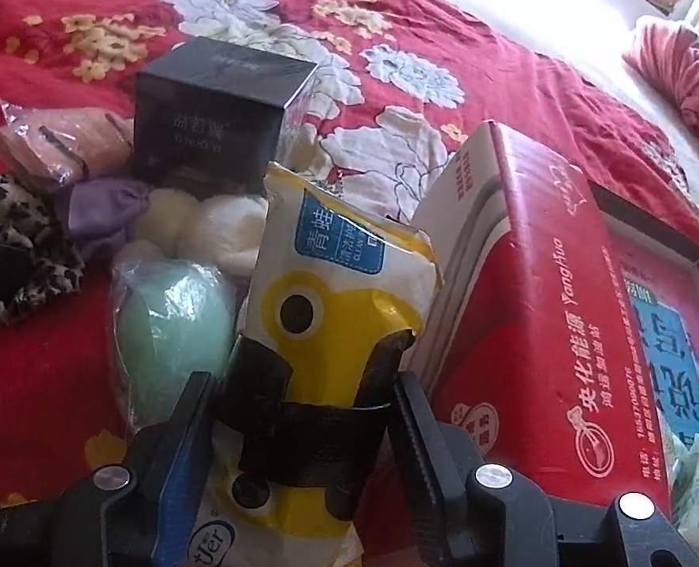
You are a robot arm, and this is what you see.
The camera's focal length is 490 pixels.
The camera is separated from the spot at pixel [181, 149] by 21.4 centimetres.
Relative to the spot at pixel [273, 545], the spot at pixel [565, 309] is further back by 4.1 centimetres.
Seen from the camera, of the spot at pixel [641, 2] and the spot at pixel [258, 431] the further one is the spot at pixel [641, 2].
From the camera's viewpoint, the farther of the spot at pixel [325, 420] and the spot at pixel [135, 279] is the spot at pixel [135, 279].
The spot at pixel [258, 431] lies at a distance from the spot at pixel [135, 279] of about 7.9 centimetres.
